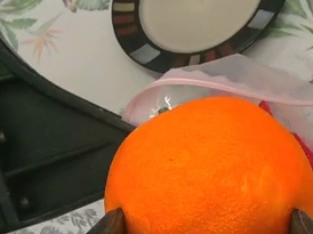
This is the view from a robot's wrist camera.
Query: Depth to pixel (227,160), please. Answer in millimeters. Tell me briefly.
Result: Looking through the camera, pixel (227,160) is about 134 mm away.
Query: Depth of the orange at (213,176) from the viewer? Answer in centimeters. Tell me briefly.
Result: The orange at (213,176) sits 13.2 cm from the camera.
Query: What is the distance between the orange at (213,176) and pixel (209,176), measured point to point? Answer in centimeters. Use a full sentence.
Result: In the real scene, the orange at (213,176) and pixel (209,176) are separated by 0.1 cm, point to point.
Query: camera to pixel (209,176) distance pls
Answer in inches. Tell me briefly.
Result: Pixel (209,176) is at a depth of 5.2 in.
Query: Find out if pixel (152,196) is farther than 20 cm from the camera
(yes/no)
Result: No.
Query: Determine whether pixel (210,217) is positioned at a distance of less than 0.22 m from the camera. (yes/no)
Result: Yes.
